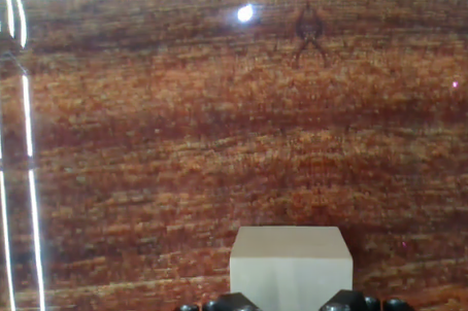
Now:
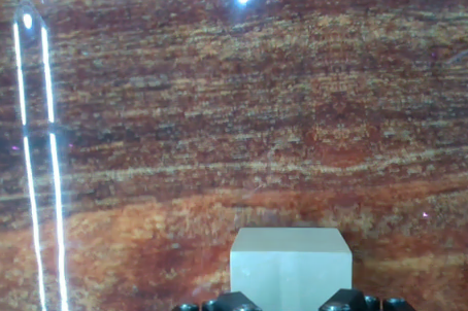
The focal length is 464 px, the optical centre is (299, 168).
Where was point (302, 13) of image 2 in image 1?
[285, 130]
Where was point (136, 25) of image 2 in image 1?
[120, 142]
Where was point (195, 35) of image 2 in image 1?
[178, 152]
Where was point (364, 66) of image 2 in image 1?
[345, 181]
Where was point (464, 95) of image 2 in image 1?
[444, 210]
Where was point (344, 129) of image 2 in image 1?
hidden
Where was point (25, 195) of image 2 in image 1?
[7, 310]
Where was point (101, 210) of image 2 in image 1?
out of view
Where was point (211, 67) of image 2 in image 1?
[194, 183]
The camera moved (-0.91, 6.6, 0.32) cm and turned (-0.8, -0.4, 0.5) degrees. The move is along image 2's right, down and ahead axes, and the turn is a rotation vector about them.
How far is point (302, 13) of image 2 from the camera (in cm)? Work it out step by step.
Same point in image 1: (285, 130)
Lens distortion: small
With the camera's turn undone = (285, 130) rotated by (0.8, 0.4, -0.5) degrees = (288, 124)
Disparity in y = 124 - 13 = 111 px
Pixels from centre = 124 - 168 = -44 px
Depth = (focal length * move down - pixels from centre * move ahead) / disparity = (464 * 6.6 - (-44) * 0.32) / 111 = (3062.4 - (-14.08)) / 111 = 3076.48 / 111 = 27.7 cm
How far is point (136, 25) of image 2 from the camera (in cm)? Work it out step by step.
Same point in image 1: (120, 142)
Lens distortion: small
With the camera's turn undone = (120, 142) rotated by (0.8, 0.4, -0.5) degrees = (123, 137)
Disparity in y = 137 - 25 = 112 px
Pixels from centre = 137 - 168 = -31 px
Depth = (focal length * move down - pixels from centre * move ahead) / disparity = (464 * 6.6 - (-31) * 0.32) / 112 = (3062.4 - (-9.92)) / 112 = 3072.32 / 112 = 27.4 cm
